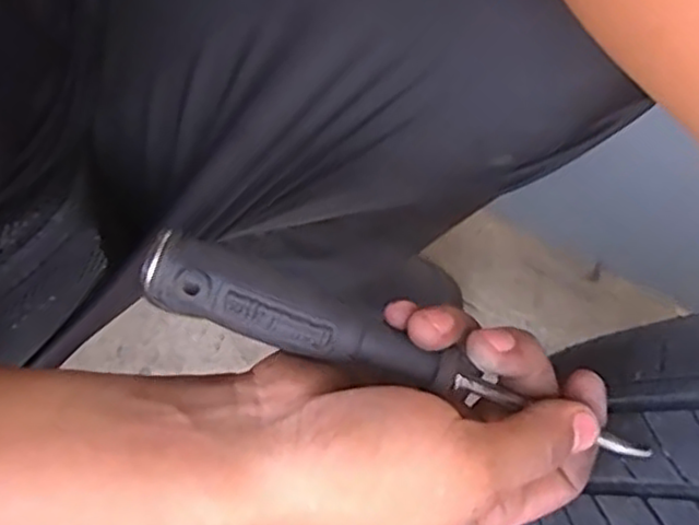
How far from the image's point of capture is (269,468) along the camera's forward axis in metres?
0.25

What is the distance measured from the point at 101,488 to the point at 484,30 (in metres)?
0.22

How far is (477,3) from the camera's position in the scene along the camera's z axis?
11.78 inches

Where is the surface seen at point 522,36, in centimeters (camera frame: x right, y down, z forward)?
(6.7, -8.7, 30.4)

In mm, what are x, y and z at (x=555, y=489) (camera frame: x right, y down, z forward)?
(78, 86, 296)

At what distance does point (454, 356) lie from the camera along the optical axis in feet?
0.94

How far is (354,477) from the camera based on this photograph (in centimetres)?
24.2

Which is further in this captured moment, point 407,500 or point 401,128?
point 401,128

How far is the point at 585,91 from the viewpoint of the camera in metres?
0.33

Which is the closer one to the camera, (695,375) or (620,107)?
(695,375)

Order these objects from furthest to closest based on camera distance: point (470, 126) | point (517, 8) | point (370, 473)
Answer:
point (470, 126) > point (517, 8) > point (370, 473)

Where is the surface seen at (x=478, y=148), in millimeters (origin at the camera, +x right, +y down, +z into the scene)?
(57, -51, 346)

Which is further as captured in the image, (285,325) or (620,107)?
(620,107)

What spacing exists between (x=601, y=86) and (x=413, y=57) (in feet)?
0.27

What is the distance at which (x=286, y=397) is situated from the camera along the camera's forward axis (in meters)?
0.27

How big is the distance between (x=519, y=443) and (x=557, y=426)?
2.0 centimetres

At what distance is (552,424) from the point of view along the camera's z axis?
0.27 m

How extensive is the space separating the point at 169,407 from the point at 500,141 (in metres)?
0.18

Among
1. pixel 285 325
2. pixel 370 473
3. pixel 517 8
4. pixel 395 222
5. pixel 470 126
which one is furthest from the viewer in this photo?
pixel 395 222

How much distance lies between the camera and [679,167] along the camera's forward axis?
2.666ft

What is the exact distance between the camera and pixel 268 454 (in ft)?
0.82

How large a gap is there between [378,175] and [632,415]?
15.1cm

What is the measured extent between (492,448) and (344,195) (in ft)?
0.55
